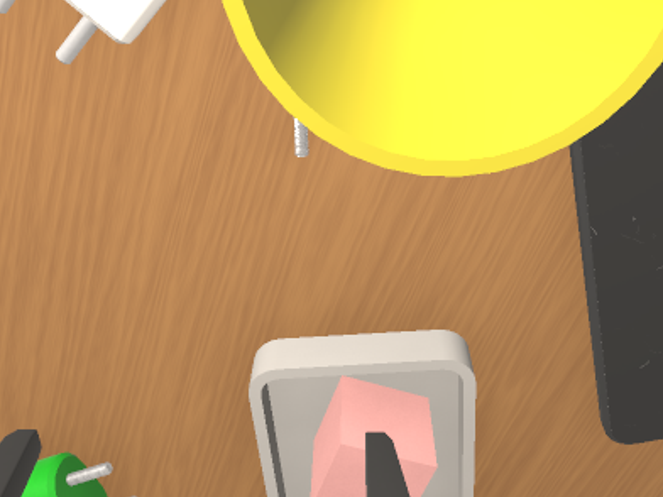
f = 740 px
Operator: Which one is farther, camera-wise: pixel (195,399) or the block at (347,445)?
Robot: Pixel (195,399)
Operator: Along the viewing direction, how far away is the tray at (308,403)? Round it. Spell it out.
Robot: Twenty-seven centimetres
Operator: In this picture, how far from the camera is pixel (396,491)? Round it. Spell it out.
Robot: Ten centimetres
